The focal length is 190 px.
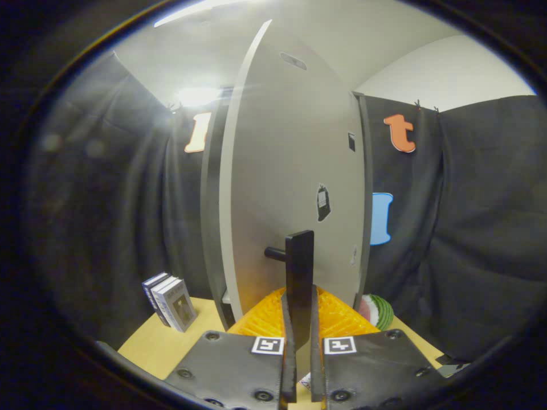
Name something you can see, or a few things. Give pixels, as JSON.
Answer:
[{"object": "small dark tag", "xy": [323, 202]}, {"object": "light wooden table", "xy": [165, 347]}, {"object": "shoe cabinet door", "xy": [290, 159]}]

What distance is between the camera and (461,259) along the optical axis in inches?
20.81

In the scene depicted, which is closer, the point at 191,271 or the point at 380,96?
the point at 191,271

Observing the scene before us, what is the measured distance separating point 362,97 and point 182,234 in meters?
0.991

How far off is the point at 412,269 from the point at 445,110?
1219 millimetres

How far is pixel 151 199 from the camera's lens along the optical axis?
84.2 centimetres

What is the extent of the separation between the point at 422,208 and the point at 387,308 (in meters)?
0.611

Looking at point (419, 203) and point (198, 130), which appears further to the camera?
point (198, 130)

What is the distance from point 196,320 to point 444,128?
178.0cm

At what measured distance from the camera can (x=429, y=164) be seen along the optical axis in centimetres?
72.5

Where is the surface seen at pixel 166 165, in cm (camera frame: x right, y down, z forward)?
(-61.6, -25.5, 91.0)

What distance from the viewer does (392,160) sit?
2.593ft

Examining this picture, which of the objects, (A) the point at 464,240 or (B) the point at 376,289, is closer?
(A) the point at 464,240

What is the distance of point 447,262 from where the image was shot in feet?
2.012

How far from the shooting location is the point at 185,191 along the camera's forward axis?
898 mm

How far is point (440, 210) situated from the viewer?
2.366 ft

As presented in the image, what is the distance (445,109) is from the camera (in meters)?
0.647

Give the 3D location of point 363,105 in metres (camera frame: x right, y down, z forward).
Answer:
(0.202, -0.283, 0.354)
